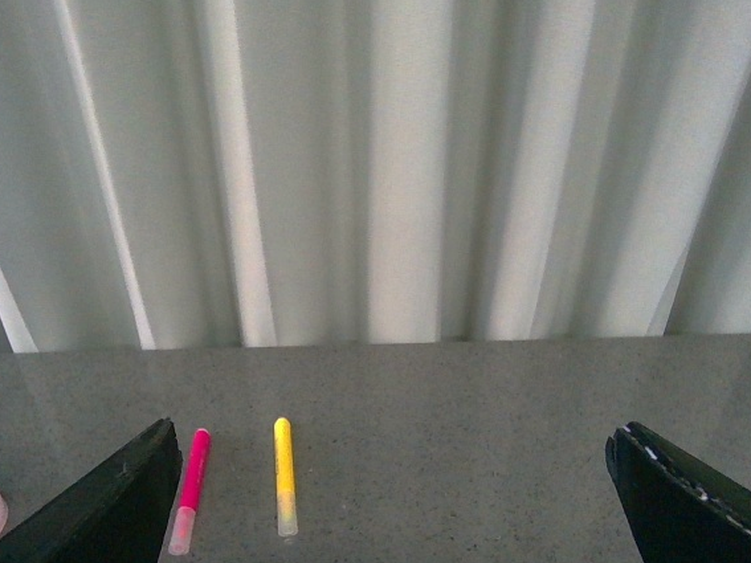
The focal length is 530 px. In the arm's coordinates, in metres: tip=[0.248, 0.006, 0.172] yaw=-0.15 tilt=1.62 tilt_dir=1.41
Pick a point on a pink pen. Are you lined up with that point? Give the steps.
Pink pen: pixel (192, 484)
Spot straight below the gripper: below the image
Error right in the image ≈ -0.144 m
Error up in the image ≈ 0.260 m
Image right, in the arm's axes = (cos(yaw), sin(yaw)) = (cos(-0.15), sin(-0.15)) = (0.989, -0.149)
Image up, in the arm's axes = (-sin(yaw), cos(yaw)) = (0.149, 0.989)
Move = error right * image right + error up * image up = -0.144 * (0.989, -0.149) + 0.260 * (0.149, 0.989) = (-0.104, 0.279) m
Target = tip + move = (0.248, 0.006) + (-0.104, 0.279) = (0.144, 0.285) m
Length of the move = sqrt((-0.104)^2 + 0.279^2) = 0.298 m
Lined up (within 0.02 m)? 0.298 >= 0.02, so no
